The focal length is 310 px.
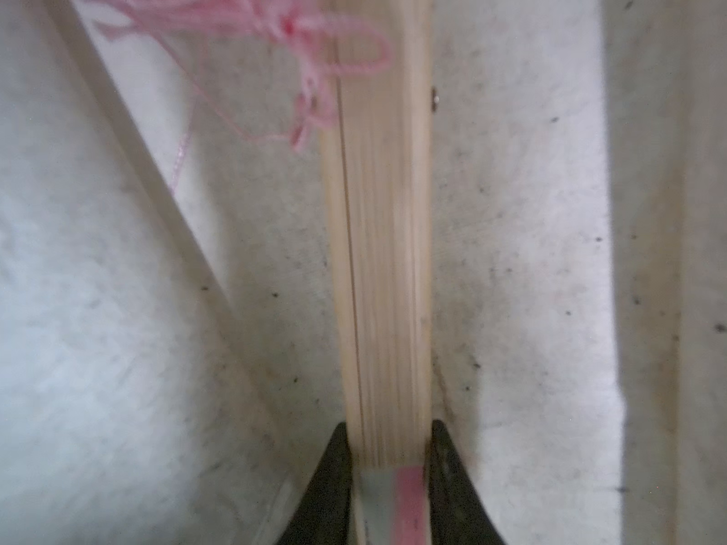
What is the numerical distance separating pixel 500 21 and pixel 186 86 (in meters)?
0.075

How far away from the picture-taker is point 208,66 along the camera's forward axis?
7.2 cm

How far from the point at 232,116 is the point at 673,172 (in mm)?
111

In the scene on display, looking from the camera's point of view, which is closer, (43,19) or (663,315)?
(43,19)

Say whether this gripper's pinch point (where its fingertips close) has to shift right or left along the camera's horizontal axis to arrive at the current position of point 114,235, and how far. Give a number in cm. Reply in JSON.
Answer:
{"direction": "left", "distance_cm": 6.1}

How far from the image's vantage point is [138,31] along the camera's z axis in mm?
70

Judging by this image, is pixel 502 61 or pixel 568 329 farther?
pixel 568 329

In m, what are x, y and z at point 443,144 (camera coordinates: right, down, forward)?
(0.021, -0.031, 0.079)

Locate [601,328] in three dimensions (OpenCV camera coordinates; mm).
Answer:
(71, 16, 89)

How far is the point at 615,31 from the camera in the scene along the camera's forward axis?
2.59 inches

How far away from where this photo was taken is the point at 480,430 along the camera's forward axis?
10.9 centimetres

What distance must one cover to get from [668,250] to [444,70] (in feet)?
0.244

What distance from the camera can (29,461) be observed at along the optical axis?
0.059m

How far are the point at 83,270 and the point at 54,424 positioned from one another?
1.11 inches

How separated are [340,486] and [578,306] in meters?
0.079

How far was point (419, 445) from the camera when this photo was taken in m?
0.077

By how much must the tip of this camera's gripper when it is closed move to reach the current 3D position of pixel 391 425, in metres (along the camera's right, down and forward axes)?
(0.003, -0.014, -0.020)

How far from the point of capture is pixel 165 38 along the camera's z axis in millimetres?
70

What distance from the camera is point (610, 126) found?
0.235 ft

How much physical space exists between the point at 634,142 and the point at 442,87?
0.049 meters

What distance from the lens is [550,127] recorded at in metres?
0.074

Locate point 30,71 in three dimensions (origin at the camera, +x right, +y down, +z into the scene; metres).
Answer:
(-0.065, -0.037, 0.062)

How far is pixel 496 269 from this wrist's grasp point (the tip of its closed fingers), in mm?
62
